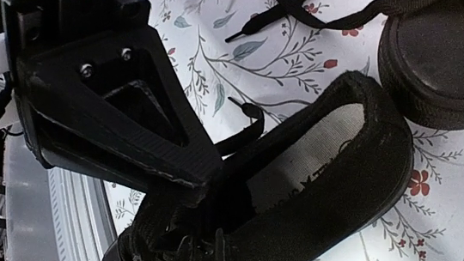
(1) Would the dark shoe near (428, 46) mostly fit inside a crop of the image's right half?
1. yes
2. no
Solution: 1. yes
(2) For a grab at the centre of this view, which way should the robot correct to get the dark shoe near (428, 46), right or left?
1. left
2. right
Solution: 2. right
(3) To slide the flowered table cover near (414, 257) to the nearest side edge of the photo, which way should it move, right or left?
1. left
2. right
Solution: 2. right
